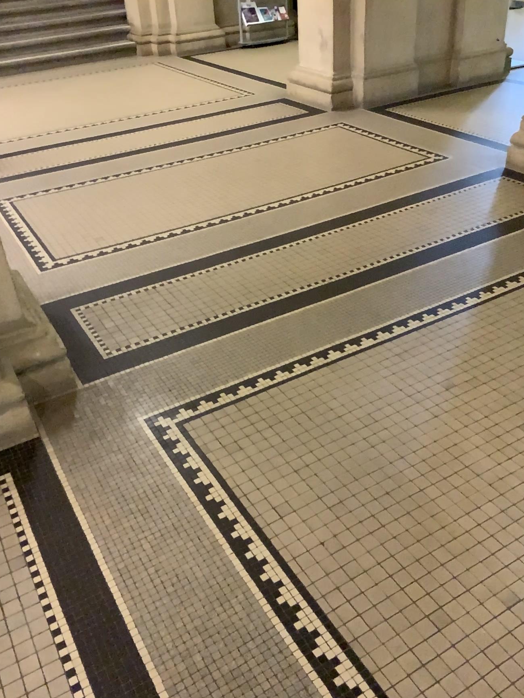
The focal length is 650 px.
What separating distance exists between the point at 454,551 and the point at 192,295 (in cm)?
169

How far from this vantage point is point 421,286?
114 inches

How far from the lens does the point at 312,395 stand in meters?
2.27

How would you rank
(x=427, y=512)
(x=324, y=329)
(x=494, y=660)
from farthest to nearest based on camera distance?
(x=324, y=329) > (x=427, y=512) > (x=494, y=660)

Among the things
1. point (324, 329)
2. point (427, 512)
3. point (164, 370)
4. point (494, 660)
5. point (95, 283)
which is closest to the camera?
point (494, 660)

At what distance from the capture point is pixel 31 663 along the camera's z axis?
4.93 ft

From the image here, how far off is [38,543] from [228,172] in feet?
10.2

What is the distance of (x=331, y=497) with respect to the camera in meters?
1.87

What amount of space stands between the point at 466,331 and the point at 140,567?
155 centimetres

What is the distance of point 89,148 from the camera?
16.0ft

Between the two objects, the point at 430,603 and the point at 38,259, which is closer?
the point at 430,603

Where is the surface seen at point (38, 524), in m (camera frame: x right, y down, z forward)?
(-0.63, 0.50, 1.84)

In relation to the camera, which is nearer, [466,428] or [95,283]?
[466,428]

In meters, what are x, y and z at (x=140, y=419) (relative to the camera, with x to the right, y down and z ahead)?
(-0.41, 0.24, 2.21)

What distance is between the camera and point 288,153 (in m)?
4.59

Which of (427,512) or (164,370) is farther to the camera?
(164,370)

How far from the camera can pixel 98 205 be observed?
3955 millimetres

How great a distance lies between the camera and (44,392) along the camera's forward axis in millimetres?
2296

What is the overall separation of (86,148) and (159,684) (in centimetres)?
425

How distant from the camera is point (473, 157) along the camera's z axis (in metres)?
4.30

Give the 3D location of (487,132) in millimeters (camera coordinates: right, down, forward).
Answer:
(1698, -1625, 4837)

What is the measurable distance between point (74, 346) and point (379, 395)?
1.24m

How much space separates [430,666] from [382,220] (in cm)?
254
